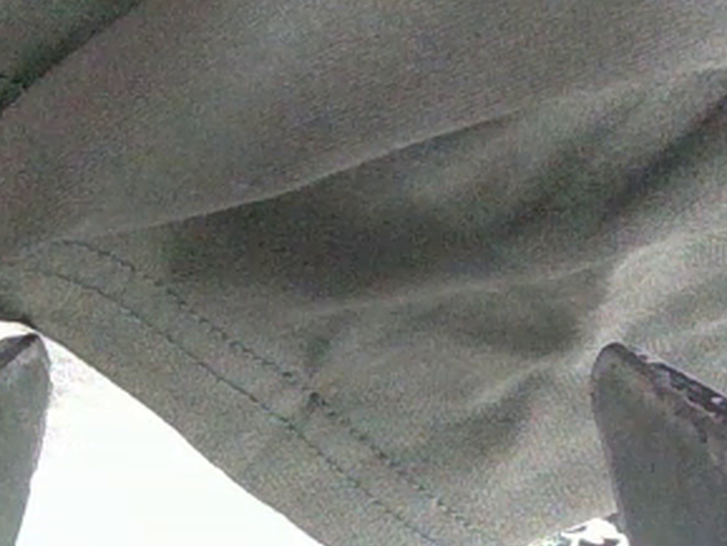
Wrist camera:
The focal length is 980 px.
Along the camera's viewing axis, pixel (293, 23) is 101 mm out.
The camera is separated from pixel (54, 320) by 136 mm.
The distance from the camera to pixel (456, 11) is 101 mm.
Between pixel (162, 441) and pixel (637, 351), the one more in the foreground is pixel (637, 351).
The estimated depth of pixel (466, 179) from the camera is 125 mm.
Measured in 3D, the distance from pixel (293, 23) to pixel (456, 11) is 17 mm.
